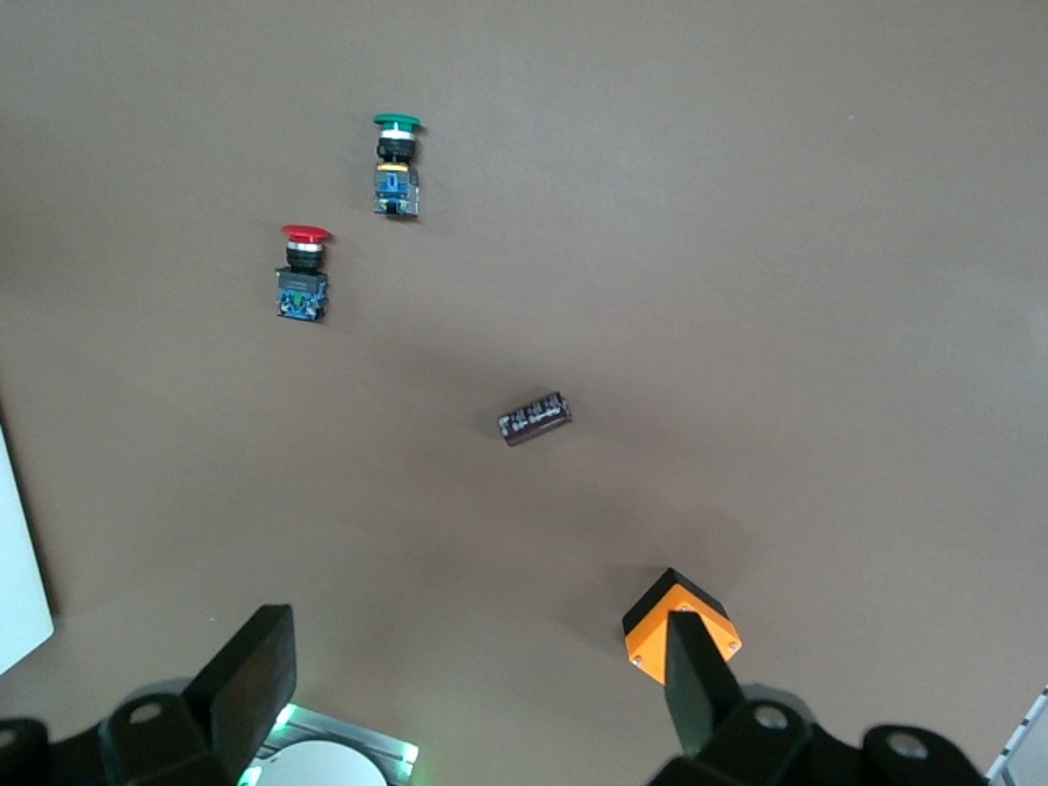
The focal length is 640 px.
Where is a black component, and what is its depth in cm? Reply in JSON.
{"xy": [536, 418], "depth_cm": 56.5}
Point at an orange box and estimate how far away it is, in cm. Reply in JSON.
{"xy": [649, 644], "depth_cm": 57.2}
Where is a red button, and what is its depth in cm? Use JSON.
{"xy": [303, 272], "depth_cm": 53.9}
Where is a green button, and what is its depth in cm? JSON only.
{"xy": [395, 164], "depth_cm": 50.6}
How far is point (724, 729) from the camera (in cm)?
10.4
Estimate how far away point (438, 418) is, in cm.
59.3
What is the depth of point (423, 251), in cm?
55.8
